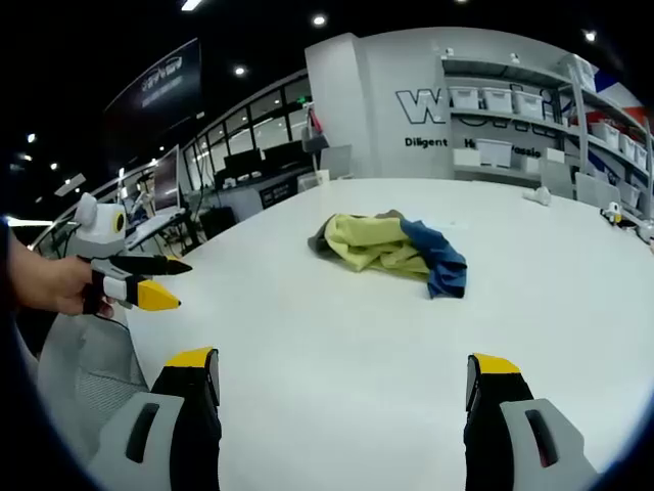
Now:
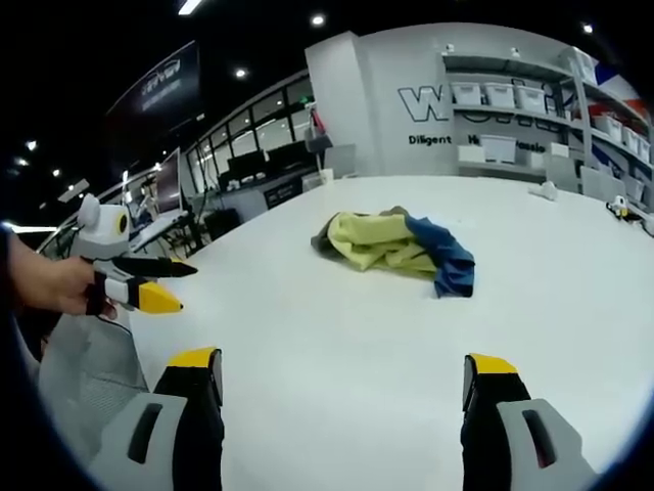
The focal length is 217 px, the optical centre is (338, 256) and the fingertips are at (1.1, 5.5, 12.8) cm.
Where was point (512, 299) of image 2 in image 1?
[503, 301]
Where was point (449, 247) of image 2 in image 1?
[441, 250]
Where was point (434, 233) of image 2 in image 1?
[428, 237]
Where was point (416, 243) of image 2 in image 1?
[410, 246]
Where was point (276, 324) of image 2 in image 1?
[273, 323]
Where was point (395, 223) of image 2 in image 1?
[391, 226]
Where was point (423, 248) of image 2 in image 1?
[417, 250]
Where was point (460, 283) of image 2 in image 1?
[452, 285]
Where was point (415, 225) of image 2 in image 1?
[410, 228]
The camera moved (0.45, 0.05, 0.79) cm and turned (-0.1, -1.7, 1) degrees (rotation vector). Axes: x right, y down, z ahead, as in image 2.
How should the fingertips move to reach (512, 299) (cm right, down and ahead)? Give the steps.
Same point in image 1: (503, 301)
Lens distortion: too large to triangulate
Depth by eye: about 21.3 cm
Right of the camera: about 22.7 cm
Down from the camera: about 5.6 cm
From the fingertips = (right, down, depth) - fingertips = (22.7, 5.6, 21.3) - (1.1, 5.5, 12.8) = (21.6, 0.1, 8.5) cm
Would closing now pinch that exact spot? no
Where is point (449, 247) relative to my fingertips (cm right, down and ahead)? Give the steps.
Same point in image 1: (441, 250)
Lens distortion: small
Without the rotation = (441, 250) rotated by (0.1, 1.7, -1) degrees = (449, 248)
Parallax in y = 248 - 247 = 1 px, too small to triangulate
Depth by eye: about 27.9 cm
Right of the camera: about 15.6 cm
Down from the camera: about -1.3 cm
From the fingertips = (right, down, depth) - fingertips = (15.6, -1.3, 27.9) - (1.1, 5.5, 12.8) = (14.5, -6.8, 15.1) cm
Would closing now pinch that exact spot? no
